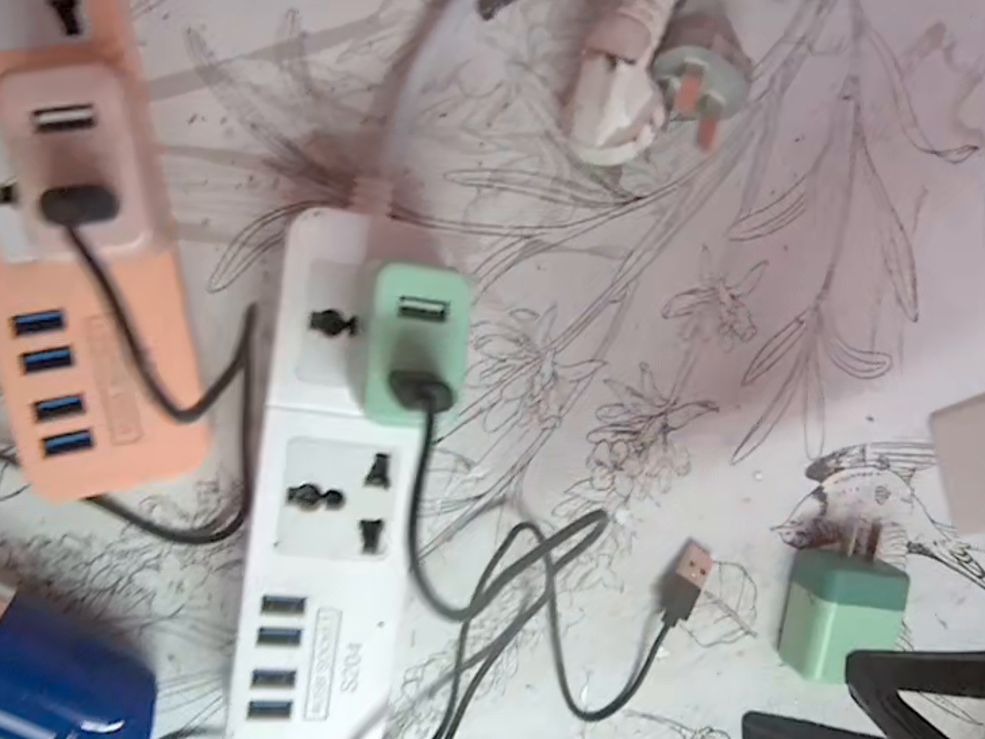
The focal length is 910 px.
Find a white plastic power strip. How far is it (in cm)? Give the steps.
Pixel: (322, 612)
Opposite edges: (257, 479), (408, 497)
Apparent span = sqrt((408 - 257)^2 + (497 - 479)^2) = 152 px
Actual span ≈ 4.5 cm
Distance = focal length * actual span / apparent span = 910 * 4.5 / 152 = 26.9 cm
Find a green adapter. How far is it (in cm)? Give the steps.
Pixel: (843, 595)
Opposite edges: (832, 683), (853, 555)
Apparent span = sqrt((853 - 832)^2 + (683 - 555)^2) = 130 px
Actual span ≈ 4.9 cm
Distance = focal length * actual span / apparent span = 910 * 4.9 / 130 = 34.3 cm
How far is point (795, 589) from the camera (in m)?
0.37
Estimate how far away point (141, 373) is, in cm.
25.2
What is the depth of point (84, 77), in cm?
20.1
